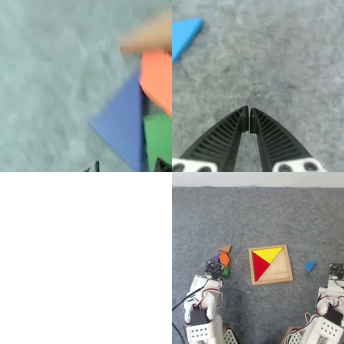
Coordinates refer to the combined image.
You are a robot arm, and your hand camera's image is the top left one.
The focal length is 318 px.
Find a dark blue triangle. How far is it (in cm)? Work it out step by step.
Pixel: (122, 121)
Opposite edges: (90, 124), (143, 124)
Size in the image = 143 − 90 = 53 px
True size ≈ 3.1 cm
Distance = focal length × true size ÷ size in the image = 318 × 3.1 ÷ 53 = 18.6 cm
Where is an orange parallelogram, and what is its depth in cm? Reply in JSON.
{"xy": [171, 88], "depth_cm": 17.1}
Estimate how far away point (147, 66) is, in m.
0.18
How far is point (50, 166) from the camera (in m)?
0.19
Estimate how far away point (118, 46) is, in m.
0.21
